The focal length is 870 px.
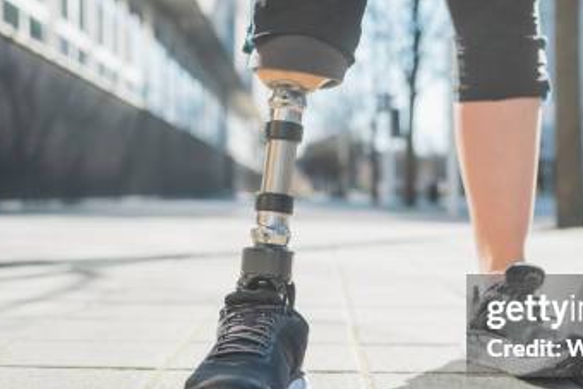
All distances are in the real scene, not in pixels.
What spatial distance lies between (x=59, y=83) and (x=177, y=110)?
13.0 metres

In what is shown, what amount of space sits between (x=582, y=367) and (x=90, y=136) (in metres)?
16.4

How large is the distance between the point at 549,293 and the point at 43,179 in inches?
527

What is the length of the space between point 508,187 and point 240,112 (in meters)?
51.7

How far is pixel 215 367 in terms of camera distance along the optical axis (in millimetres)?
1484

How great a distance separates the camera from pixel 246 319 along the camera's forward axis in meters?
1.62

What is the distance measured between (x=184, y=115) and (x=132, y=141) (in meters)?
8.77

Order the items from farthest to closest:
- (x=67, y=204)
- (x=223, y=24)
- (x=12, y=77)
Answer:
1. (x=223, y=24)
2. (x=67, y=204)
3. (x=12, y=77)

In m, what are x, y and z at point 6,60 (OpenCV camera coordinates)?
(-4.05, -1.90, 12.86)

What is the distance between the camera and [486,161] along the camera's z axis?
7.21ft

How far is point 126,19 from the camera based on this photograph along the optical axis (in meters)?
21.5

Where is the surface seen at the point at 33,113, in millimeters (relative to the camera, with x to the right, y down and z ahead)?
(-4070, -1274, 14244)

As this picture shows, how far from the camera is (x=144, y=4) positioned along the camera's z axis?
23.7 meters

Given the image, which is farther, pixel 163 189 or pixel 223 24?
pixel 223 24

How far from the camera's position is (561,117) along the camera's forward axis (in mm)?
9282

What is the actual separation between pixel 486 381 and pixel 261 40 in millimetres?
877

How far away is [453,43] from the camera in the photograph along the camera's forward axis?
89.5 inches

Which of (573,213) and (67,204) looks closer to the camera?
(573,213)

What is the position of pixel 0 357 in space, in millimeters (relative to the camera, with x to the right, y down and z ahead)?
(-704, 397, 2182)

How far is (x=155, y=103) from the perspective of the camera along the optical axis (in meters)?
24.2

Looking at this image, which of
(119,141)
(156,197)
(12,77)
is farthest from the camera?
(156,197)

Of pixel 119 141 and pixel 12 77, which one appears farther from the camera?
pixel 119 141

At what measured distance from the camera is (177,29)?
93.2 ft
